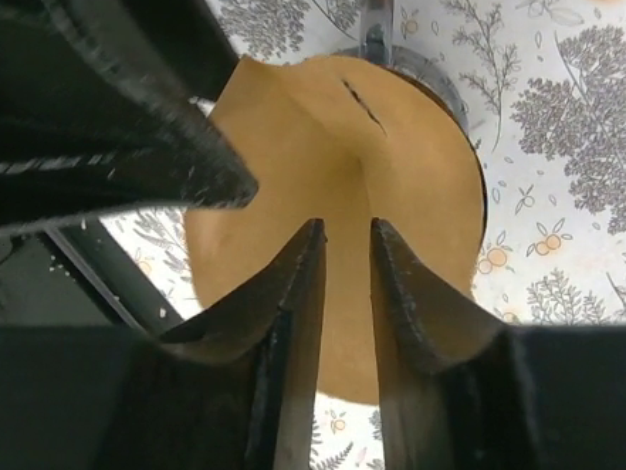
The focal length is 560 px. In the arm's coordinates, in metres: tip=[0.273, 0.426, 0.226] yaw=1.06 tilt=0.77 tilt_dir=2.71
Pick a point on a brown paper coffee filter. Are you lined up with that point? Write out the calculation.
Brown paper coffee filter: at (337, 158)
Going straight down, the gripper lands at: (357, 200)
Error right in the image ≈ -0.007 m
Error up in the image ≈ 0.016 m
Image right, in the arm's axes = (cos(yaw), sin(yaw)) = (cos(1.06), sin(1.06)) = (0.489, 0.872)
Image up, in the arm's axes = (-sin(yaw), cos(yaw)) = (-0.872, 0.489)
Move = error right × image right + error up × image up = -0.007 × (0.489, 0.872) + 0.016 × (-0.872, 0.489) = (-0.017, 0.002) m
Goal = tip + move = (0.273, 0.426) + (-0.017, 0.002) = (0.256, 0.428) m
Distance to move = √((-0.017)² + 0.002²) = 0.017 m
Lined up (within 0.02 m)? 0.017 < 0.02, so yes
